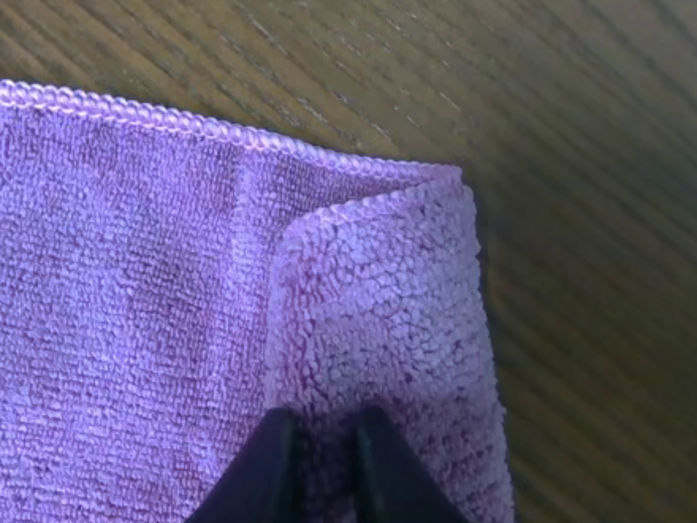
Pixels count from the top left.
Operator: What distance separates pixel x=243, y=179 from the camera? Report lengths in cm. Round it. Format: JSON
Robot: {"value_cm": 12}
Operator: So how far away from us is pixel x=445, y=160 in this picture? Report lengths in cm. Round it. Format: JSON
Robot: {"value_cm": 13}
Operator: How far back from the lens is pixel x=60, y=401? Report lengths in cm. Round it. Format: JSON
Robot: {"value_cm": 10}
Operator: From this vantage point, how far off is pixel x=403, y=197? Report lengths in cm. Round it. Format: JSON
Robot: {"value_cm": 11}
